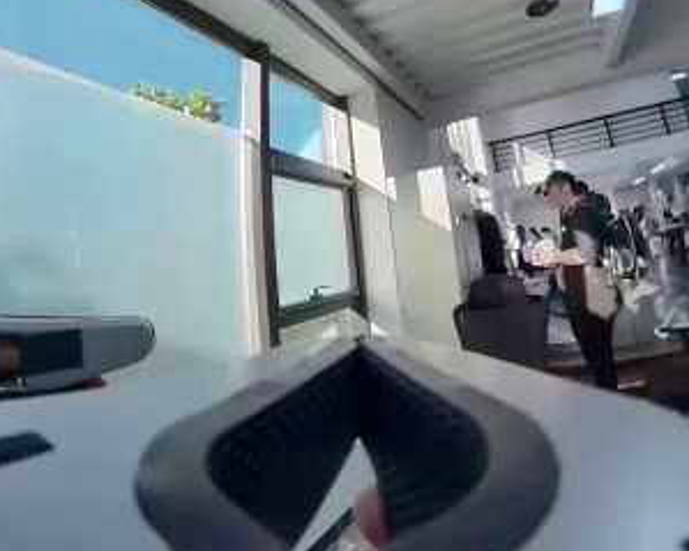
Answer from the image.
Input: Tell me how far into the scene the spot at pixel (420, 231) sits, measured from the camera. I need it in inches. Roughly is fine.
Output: 85in.
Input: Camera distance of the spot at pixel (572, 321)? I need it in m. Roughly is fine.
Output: 1.96m.
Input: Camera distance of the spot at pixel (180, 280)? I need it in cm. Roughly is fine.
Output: 138cm.
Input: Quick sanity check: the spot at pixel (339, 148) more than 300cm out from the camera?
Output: Nope.
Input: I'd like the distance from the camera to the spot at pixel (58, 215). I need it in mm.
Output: 950mm.
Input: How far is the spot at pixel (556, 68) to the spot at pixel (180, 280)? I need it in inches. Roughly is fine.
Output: 127in.
